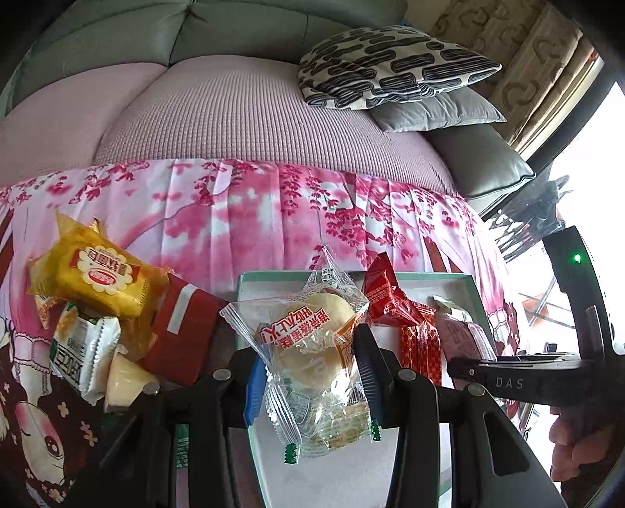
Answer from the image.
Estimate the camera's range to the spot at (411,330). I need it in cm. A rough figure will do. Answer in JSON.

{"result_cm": 22}

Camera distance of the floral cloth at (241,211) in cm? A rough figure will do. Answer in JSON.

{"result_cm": 23}

